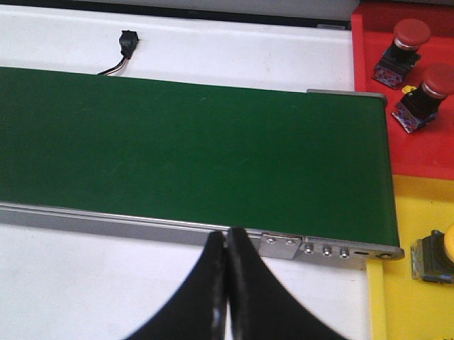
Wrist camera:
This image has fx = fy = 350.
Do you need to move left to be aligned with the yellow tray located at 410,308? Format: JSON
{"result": false}
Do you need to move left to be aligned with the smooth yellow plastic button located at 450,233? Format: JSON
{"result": false}
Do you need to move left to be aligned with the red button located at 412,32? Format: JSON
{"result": false}
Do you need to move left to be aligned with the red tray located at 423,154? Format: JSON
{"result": false}
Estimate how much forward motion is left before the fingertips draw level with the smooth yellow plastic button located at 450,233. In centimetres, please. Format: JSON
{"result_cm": 14.4}
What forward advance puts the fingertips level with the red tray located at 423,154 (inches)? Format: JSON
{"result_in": 10.8}
